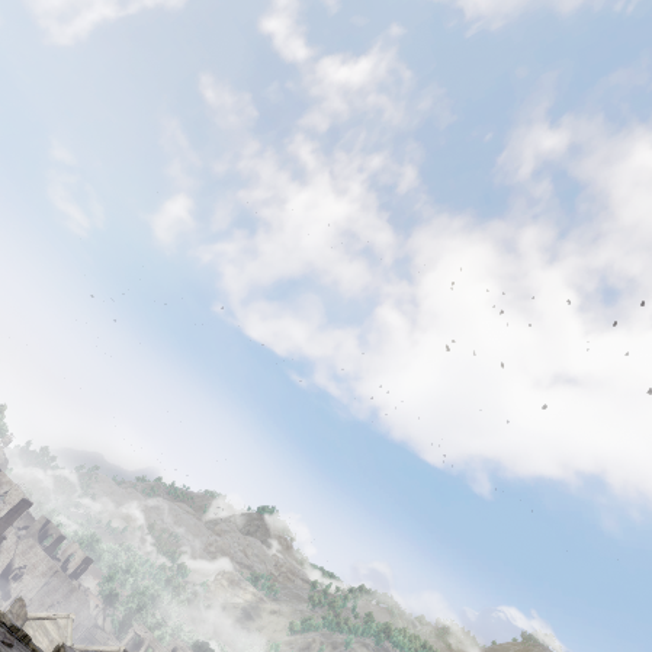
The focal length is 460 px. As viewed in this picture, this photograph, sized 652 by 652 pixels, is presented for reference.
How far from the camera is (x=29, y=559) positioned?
76483 millimetres

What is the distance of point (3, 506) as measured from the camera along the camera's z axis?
50735 millimetres

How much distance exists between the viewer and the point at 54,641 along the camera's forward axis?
3142cm

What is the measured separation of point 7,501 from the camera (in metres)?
51.1

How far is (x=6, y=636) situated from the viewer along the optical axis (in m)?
7.39

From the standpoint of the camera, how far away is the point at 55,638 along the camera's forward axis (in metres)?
31.5
